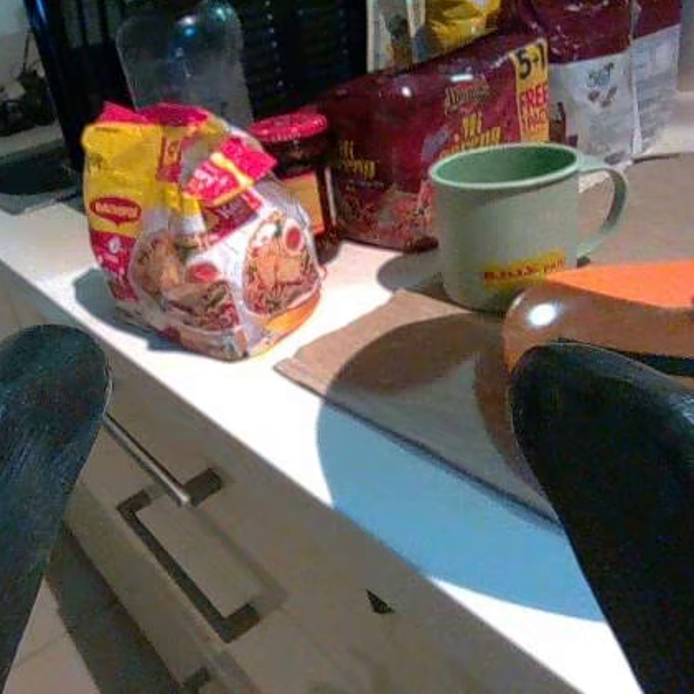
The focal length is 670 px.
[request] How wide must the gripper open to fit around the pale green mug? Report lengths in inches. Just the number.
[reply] 4.5
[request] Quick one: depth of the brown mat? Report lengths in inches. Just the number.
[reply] 12.6
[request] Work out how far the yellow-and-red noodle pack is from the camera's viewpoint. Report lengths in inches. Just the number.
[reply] 14.3
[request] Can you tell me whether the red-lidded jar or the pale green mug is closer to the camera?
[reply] pale green mug
